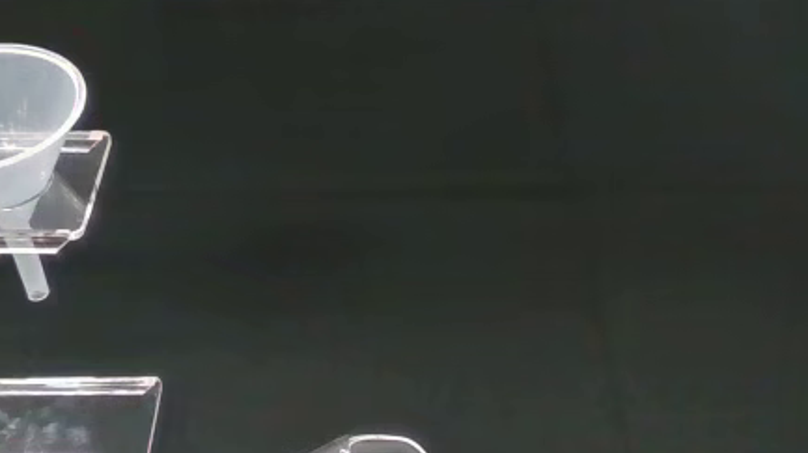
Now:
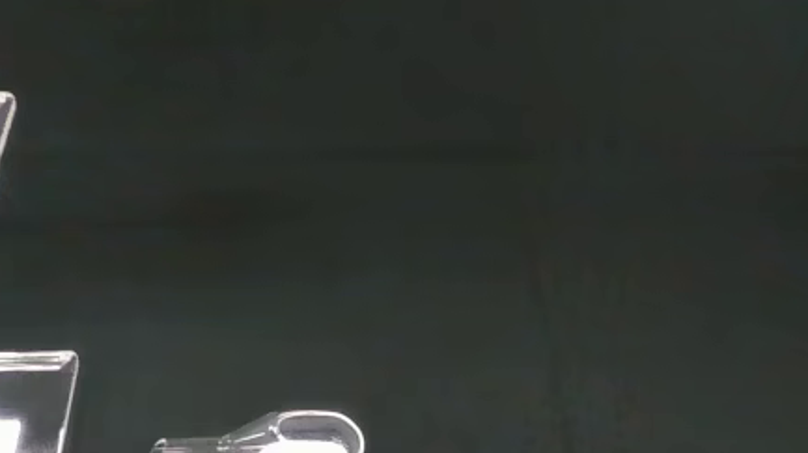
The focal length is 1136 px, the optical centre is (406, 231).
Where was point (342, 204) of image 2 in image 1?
[411, 239]
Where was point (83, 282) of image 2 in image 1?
[166, 312]
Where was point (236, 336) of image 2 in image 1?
[309, 364]
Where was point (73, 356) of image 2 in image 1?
[157, 382]
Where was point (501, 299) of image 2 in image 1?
[564, 331]
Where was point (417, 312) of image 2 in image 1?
[482, 343]
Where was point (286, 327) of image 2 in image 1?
[357, 356]
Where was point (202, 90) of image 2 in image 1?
[278, 132]
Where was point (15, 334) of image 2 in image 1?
[103, 360]
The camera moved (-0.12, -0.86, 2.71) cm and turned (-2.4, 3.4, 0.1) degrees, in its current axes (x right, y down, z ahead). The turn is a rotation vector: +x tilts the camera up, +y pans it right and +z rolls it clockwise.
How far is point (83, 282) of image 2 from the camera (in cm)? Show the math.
Same point in image 1: (166, 312)
Lens distortion: small
With the camera's turn undone = (166, 312) rotated by (2.4, -3.4, -0.1) degrees = (95, 266)
Parallax in y = 266 - 282 = -16 px
Pixels from centre = 266 - 231 = 35 px
Depth = (focal length * move down - pixels from centre * move ahead) / parallax = (1136 * (-0.86) - 35 * 2.71) / (-16) = (-976.96 - 94.85) / (-16) = -1071.81 / (-16) = 67.0 cm
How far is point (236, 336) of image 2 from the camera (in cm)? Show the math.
Same point in image 1: (309, 364)
Lens distortion: small
With the camera's turn undone = (309, 364) rotated by (2.4, -3.4, -0.1) degrees = (241, 317)
Parallax in y = 317 - 336 = -19 px
Pixels from centre = 317 - 231 = 86 px
Depth = (focal length * move down - pixels from centre * move ahead) / parallax = (1136 * (-0.86) - 86 * 2.71) / (-19) = (-976.96 - 233.06) / (-19) = -1210.02 / (-19) = 63.7 cm
